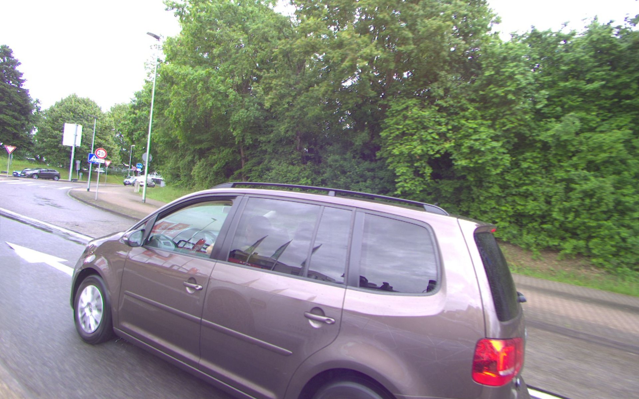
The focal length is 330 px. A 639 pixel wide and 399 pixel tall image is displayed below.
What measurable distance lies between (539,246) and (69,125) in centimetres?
5740

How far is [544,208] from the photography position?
39.3ft

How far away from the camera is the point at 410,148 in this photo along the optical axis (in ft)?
41.1

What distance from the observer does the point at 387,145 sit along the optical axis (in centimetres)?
1456

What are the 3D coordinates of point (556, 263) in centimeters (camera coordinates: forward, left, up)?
(1195, -856, -193)

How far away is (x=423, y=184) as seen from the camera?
1304 centimetres

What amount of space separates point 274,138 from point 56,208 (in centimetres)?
1105

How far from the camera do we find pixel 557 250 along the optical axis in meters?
12.5

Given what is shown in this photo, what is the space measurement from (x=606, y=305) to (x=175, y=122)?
80.5 feet

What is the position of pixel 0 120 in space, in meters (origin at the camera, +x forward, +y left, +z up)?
(58.81, 57.30, 15.09)

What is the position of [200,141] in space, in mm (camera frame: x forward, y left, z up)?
(26092, 9605, 5142)

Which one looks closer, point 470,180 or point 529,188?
point 529,188

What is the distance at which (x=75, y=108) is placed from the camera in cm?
5847

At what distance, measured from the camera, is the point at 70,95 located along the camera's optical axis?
198 feet

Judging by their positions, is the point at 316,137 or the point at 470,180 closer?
the point at 470,180

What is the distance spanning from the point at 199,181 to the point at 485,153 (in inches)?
812

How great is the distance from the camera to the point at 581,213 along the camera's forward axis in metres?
11.5

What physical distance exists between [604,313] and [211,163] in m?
24.0

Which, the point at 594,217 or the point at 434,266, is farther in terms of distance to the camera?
the point at 594,217

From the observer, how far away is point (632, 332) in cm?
580

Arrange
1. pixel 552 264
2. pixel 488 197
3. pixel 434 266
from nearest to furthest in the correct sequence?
1. pixel 434 266
2. pixel 552 264
3. pixel 488 197

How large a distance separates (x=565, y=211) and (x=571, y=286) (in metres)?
3.51

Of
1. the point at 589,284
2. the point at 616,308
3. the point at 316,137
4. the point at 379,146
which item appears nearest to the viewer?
the point at 616,308
